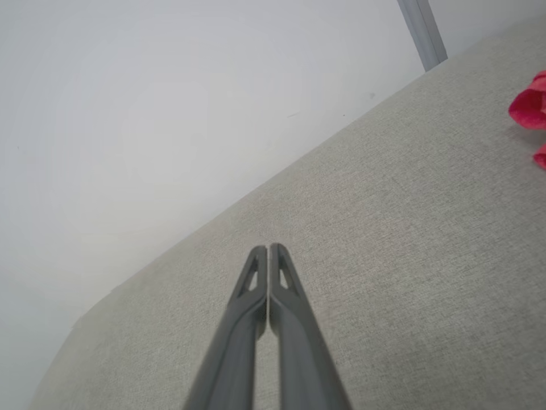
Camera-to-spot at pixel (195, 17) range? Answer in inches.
About 18.0 inches.

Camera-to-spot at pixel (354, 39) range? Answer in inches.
About 20.5 inches.

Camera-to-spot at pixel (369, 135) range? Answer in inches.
About 13.7 inches.

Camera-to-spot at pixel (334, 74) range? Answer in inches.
About 21.3 inches.

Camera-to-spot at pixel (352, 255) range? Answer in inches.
About 9.3 inches.

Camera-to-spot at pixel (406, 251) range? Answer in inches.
About 8.3 inches.

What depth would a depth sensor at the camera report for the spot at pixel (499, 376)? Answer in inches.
About 5.5 inches.

